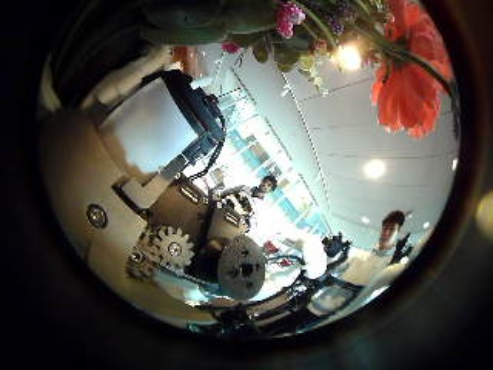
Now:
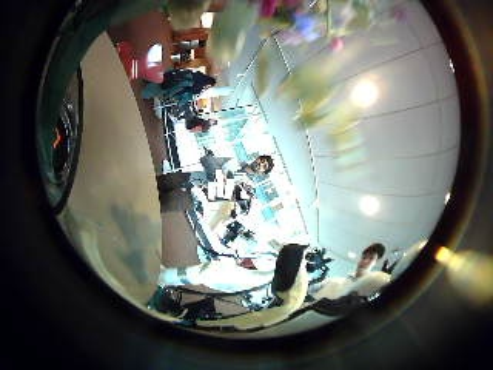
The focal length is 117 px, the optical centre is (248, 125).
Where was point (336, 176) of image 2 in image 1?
[335, 145]
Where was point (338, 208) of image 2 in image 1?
[343, 176]
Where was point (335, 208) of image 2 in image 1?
[339, 177]
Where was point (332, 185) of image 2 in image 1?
[332, 155]
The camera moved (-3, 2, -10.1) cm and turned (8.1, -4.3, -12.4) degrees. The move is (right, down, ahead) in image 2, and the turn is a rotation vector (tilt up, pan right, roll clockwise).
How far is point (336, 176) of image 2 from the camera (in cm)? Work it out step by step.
In image 1: (335, 145)
Lens distortion: too large to triangulate
Depth by eye ≈ 163.1 cm
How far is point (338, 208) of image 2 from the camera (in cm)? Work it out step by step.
In image 1: (343, 176)
Lens distortion: too large to triangulate
Depth by eye ≈ 157.1 cm
